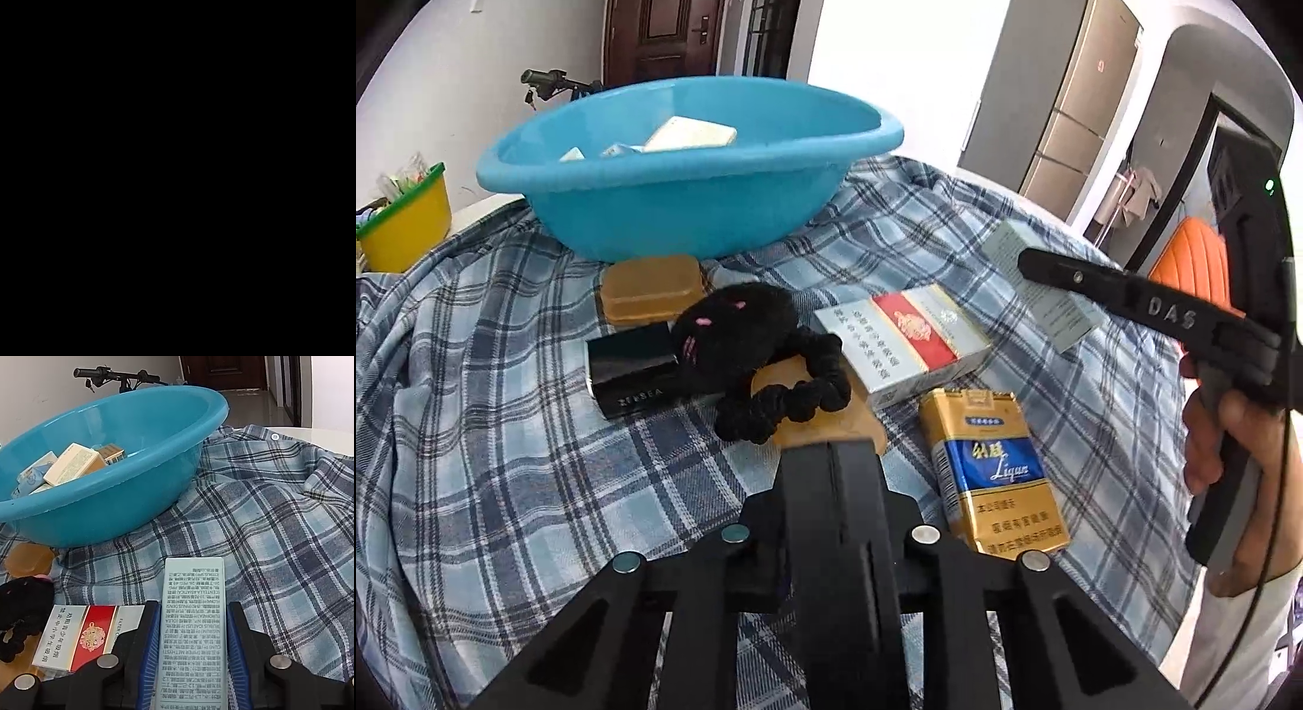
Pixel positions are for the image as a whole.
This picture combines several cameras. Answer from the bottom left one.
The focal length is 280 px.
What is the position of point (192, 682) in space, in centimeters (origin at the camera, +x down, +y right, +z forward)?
(5.8, 0.5, 9.6)

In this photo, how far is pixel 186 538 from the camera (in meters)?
0.260

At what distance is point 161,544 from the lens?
0.263 meters

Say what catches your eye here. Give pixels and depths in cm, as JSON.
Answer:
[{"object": "pale blue-green printed box", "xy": [193, 633], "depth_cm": 10.9}]

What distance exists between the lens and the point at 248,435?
41.6 centimetres

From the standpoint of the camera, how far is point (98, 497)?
0.218 m

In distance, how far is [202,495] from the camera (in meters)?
0.284

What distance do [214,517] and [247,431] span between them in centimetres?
22.9

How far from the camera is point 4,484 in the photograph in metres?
0.350

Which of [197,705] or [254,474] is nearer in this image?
[197,705]

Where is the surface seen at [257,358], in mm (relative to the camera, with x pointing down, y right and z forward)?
(-2524, 1123, 3300)

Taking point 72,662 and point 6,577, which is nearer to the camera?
point 72,662

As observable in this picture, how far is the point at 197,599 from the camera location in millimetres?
120

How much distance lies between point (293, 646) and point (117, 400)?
0.453m

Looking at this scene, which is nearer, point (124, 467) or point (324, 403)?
point (124, 467)

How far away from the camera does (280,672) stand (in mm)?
71

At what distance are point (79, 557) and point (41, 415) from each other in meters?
1.153

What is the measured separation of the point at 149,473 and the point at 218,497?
83 millimetres
